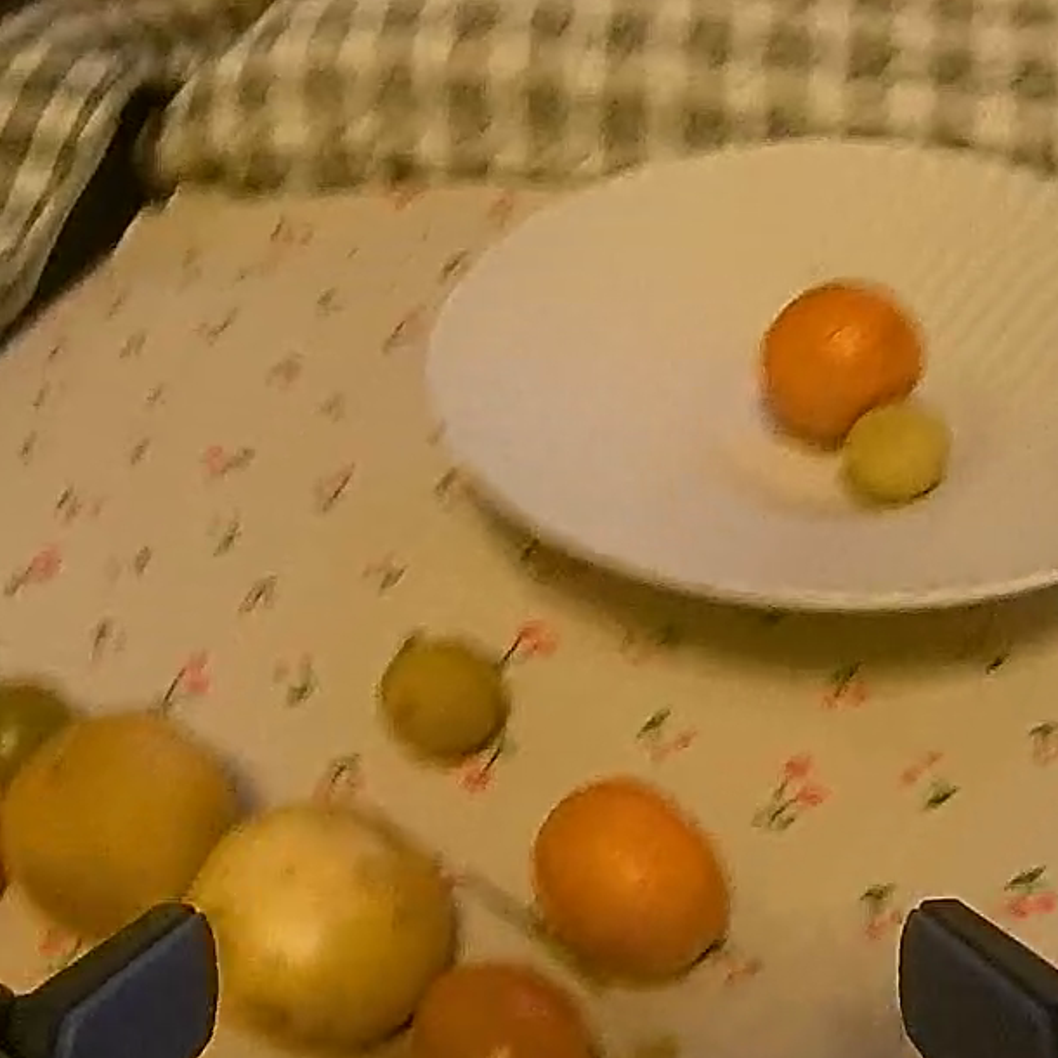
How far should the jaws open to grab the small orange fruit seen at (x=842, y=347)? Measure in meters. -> 0.044 m
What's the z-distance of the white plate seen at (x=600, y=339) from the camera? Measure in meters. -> 0.360 m
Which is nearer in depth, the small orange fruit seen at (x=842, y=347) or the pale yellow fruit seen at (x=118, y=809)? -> the pale yellow fruit
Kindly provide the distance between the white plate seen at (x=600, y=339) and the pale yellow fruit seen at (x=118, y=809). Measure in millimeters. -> 192 mm
